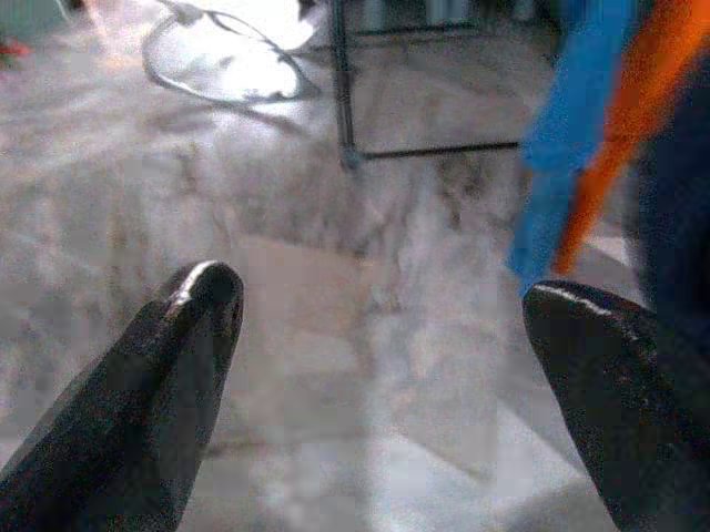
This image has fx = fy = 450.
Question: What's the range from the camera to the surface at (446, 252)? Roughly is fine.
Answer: 99 cm

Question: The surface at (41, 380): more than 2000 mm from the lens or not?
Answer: Nope

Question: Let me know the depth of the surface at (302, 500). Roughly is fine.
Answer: 69 cm

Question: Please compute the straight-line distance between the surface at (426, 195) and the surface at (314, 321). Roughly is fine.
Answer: 44 cm

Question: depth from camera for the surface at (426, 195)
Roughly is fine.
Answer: 111 cm

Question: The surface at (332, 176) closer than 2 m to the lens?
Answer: Yep

